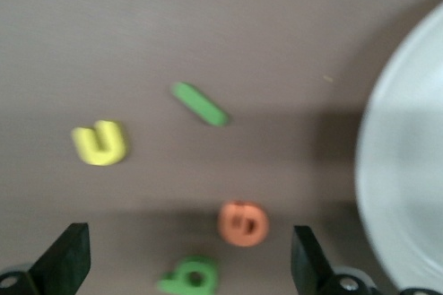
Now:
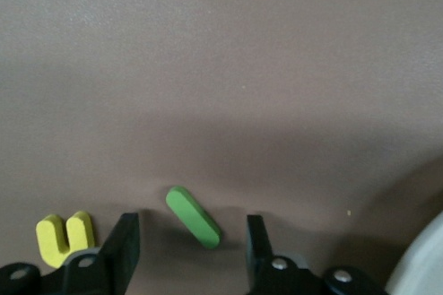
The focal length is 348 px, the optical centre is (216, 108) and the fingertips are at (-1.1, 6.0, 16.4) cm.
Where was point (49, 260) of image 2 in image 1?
[92, 160]
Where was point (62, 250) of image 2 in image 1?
[102, 150]
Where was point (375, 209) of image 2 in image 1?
[349, 73]
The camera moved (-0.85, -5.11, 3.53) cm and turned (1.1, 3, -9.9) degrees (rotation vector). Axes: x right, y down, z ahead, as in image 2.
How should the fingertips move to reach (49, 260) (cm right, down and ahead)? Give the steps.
Same point in image 1: (92, 160)
Lens distortion: small
Corrected for the turn = (92, 160) rotated by (-1.1, -3, 9.9) degrees = (63, 144)
Parallax in y = 144 - 260 = -116 px
Pixels from centre = 144 - 108 = 36 px
Depth = (focal length · move down - pixels from centre · move ahead) / parallax = (348 · (-5.11) - 36 · 3.53) / (-116) = (-1778.28 - 127.08) / (-116) = -1905.36 / (-116) = 16.4 cm
Right of the camera = (x - centre x) · depth / focal length = (49 - 216) · 16.4 / 348 = -7.9 cm
Down from the camera = (y - centre y) · depth / focal length = (260 - 108) · 16.4 / 348 = 7.2 cm
From the fingertips = (right, down, depth) - fingertips = (-7.9, 7.2, 16.4) - (-1.1, 6.0, 16.4) = (-6.8, 1.2, 0.0) cm
Is that point where the fingertips would close? no
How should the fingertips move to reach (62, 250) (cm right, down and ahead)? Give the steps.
Same point in image 1: (102, 150)
Lens distortion: small
Corrected for the turn = (102, 150) rotated by (-1.1, -3, 9.9) degrees = (75, 135)
Parallax in y = 135 - 250 = -115 px
Pixels from centre = 135 - 108 = 27 px
Depth = (focal length · move down - pixels from centre · move ahead) / parallax = (348 · (-5.11) - 27 · 3.53) / (-115) = (-1778.28 - 95.31) / (-115) = -1873.59 / (-115) = 16.3 cm
Right of the camera = (x - centre x) · depth / focal length = (62 - 216) · 16.3 / 348 = -7.2 cm
Down from the camera = (y - centre y) · depth / focal length = (250 - 108) · 16.3 / 348 = 6.7 cm
From the fingertips = (right, down, depth) - fingertips = (-7.2, 6.7, 16.3) - (-1.1, 6.0, 16.4) = (-6.1, 0.7, -0.1) cm
Is that point where the fingertips would close? no
